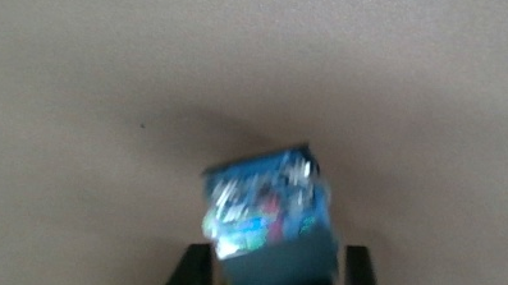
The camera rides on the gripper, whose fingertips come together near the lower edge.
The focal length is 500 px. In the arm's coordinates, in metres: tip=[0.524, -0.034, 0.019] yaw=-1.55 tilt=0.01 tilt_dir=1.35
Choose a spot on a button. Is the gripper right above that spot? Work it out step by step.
Button: at (265, 215)
Spot straight below the gripper: (280, 275)
Offset right in the image ≈ -0.002 m
Offset up in the image ≈ 0.029 m
Image right, in the arm's axes = (cos(yaw), sin(yaw)) = (cos(-1.55), sin(-1.55)) = (0.021, -1.000)
Image up, in the arm's axes = (-sin(yaw), cos(yaw)) = (1.000, 0.021)
Move = offset right × image right + offset up × image up = -0.002 × (0.021, -1.000) + 0.029 × (1.000, 0.021) = (0.029, 0.003) m
New position = tip + move = (0.524, -0.034) + (0.029, 0.003) = (0.553, -0.031) m
Length of the move = √(0.029² + 0.003²) = 0.029 m
Lined up (within 0.02 m)? 0.029 ≥ 0.02, so no
